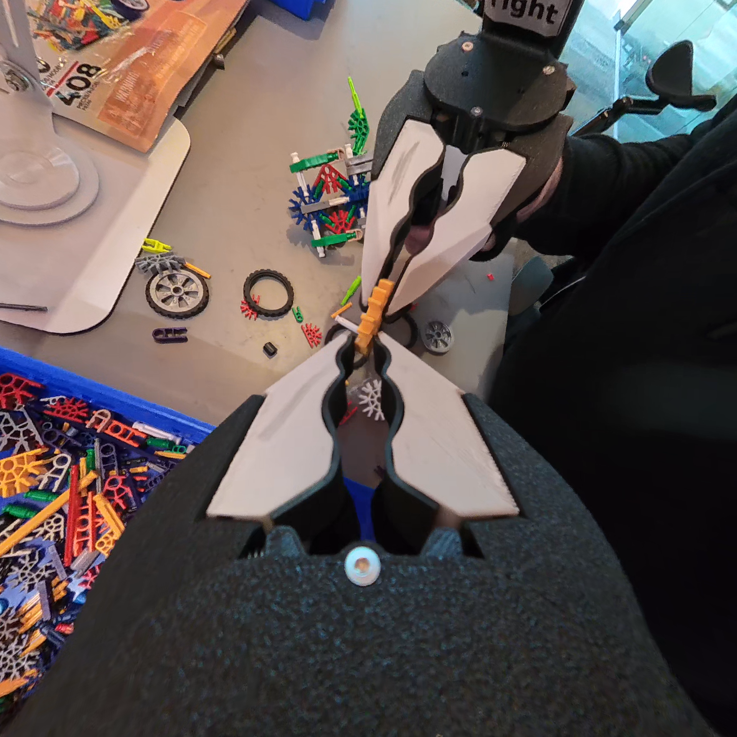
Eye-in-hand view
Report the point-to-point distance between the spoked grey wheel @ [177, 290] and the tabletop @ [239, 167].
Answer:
About 5.7 inches.
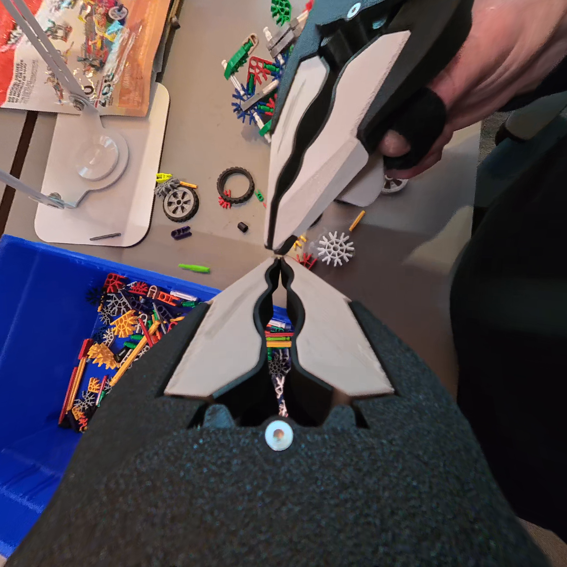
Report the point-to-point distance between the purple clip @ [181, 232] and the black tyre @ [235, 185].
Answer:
About 3.4 inches.
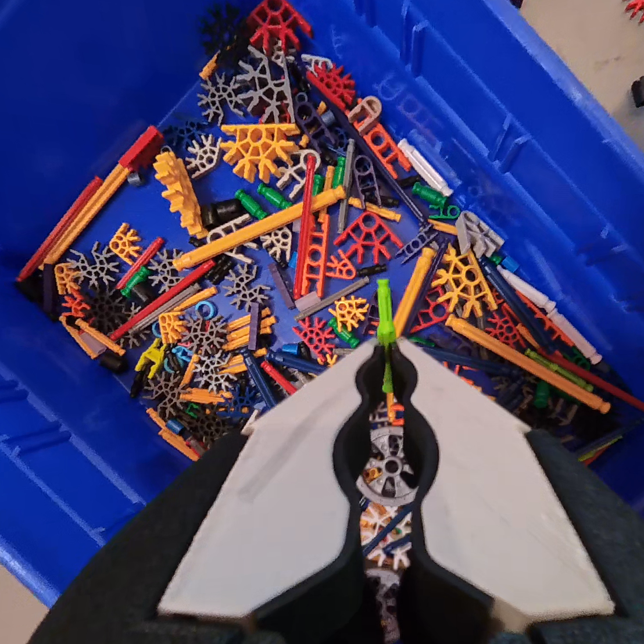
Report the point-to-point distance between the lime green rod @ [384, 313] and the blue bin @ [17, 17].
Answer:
About 6.0 inches.
